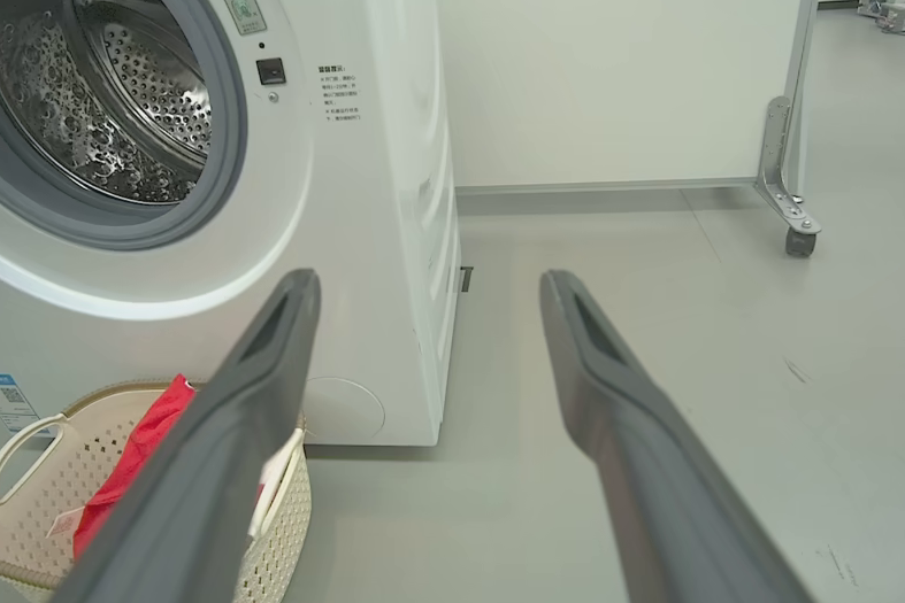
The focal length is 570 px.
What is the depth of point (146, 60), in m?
0.800
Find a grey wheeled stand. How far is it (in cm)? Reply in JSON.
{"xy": [804, 227], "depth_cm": 91.3}
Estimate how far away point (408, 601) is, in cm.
51.8
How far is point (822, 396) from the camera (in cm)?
67.4
